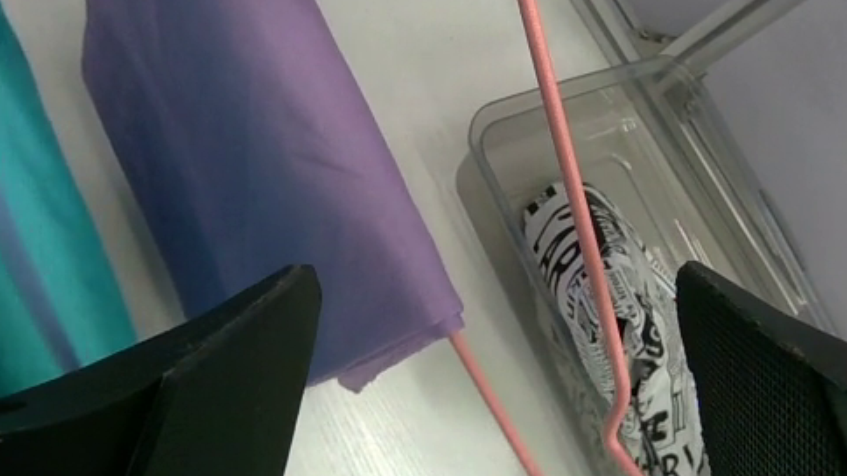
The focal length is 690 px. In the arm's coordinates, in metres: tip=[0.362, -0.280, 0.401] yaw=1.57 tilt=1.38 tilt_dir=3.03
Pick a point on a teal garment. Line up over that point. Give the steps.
Teal garment: at (25, 287)
Spot straight below the gripper: (214, 452)
Offset right in the picture ~ -0.097 m
Offset up in the picture ~ 0.012 m
Picture right, in the arm's axes = (cos(yaw), sin(yaw)) = (cos(1.57), sin(1.57)) = (0.001, 1.000)
Picture up, in the arm's axes = (-sin(yaw), cos(yaw)) = (-1.000, 0.001)
Move = offset right * picture right + offset up * picture up = -0.097 * (0.001, 1.000) + 0.012 * (-1.000, 0.001) = (-0.012, -0.097) m
New position = tip + move = (0.362, -0.280) + (-0.012, -0.097) = (0.350, -0.377) m
Distance to move = sqrt((-0.012)**2 + (-0.097)**2) = 0.098 m
Lined up to begin with (within 0.02 m)? 0.098 >= 0.02, so no
